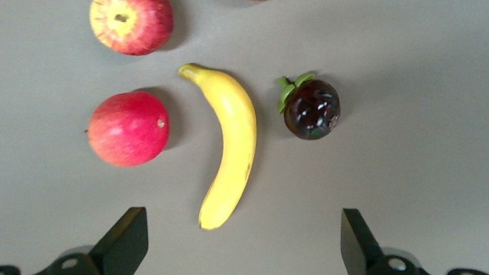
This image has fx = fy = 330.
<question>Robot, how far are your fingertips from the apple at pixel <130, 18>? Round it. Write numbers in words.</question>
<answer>Twenty-two centimetres</answer>
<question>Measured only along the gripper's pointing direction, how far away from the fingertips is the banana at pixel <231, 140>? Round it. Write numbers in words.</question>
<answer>Eighteen centimetres</answer>
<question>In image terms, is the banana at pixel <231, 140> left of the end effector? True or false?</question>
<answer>True</answer>
